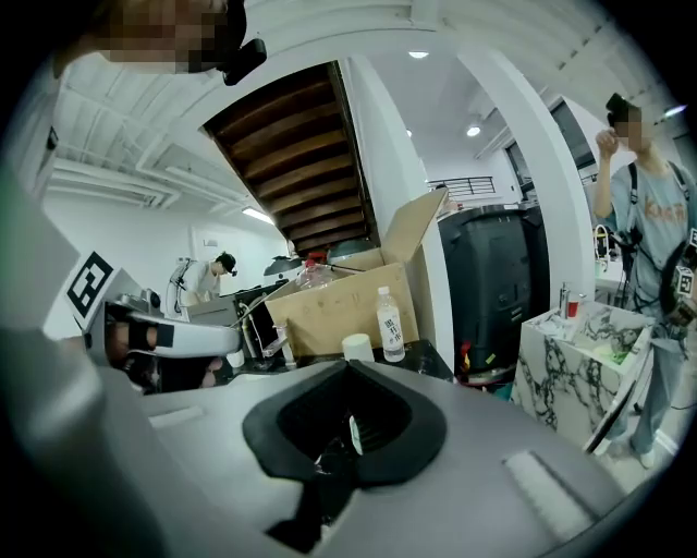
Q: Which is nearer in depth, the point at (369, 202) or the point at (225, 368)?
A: point at (225, 368)
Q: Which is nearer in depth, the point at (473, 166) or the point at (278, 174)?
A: point at (278, 174)
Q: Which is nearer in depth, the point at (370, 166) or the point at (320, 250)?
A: point at (370, 166)
